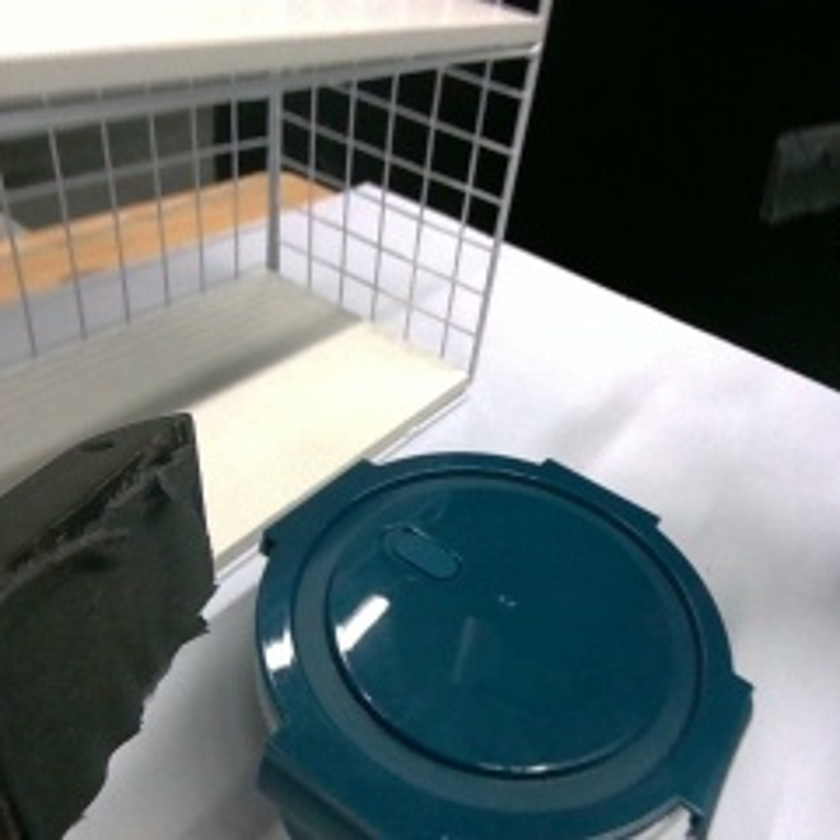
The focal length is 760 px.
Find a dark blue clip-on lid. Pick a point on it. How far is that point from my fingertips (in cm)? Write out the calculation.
Where the fingertips would meet: at (576, 463), depth ≈ 11.2 cm
Dark blue clip-on lid: at (505, 694), depth ≈ 20.7 cm
Forward = object depth − fingertip depth = 20.7 − 11.2 = 9.5 cm
Right of the fingertips ≈ -1.0 cm
Down from the fingertips ≈ 6.9 cm
Straight-line distance = √(forward² + right² + down²) = √(9.5² + (-1.0)² + 6.9²) = 11.8 cm
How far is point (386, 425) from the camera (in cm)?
37.6
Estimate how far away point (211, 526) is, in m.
0.305
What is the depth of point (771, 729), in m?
0.296
